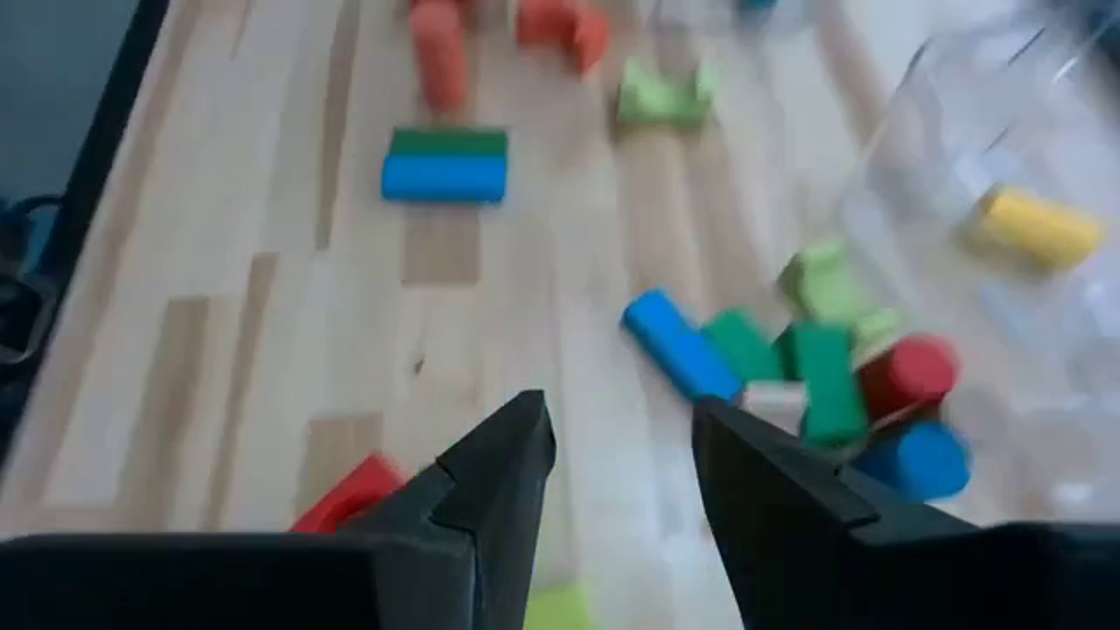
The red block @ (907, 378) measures 3.1 cm across.
